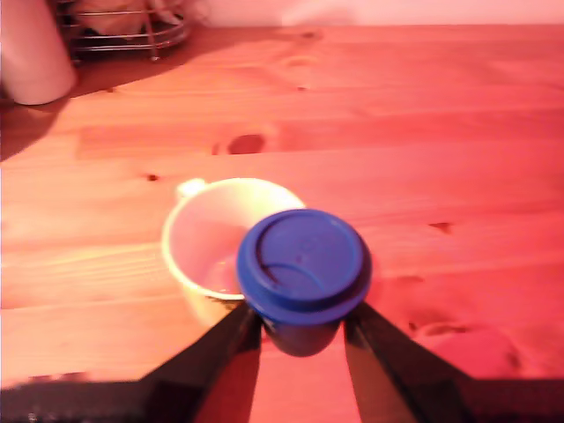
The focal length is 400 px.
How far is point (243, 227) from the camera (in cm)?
27.7
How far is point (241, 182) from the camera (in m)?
0.247
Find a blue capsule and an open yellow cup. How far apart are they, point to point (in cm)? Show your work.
Blue capsule: at (305, 270), depth ≈ 9.5 cm
Open yellow cup: at (211, 242), depth ≈ 27.2 cm
Difference in the image plane ≈ 5.3 cm
Depth difference = 27.2 - 9.5 = 17.7 cm
Straight-line distance = √(difference in the image plane² + depth difference²) = √(5.3² + 17.7²) = 18.5 cm
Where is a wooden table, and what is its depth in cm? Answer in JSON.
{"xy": [459, 131], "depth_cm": 40.3}
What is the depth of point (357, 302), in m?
0.096
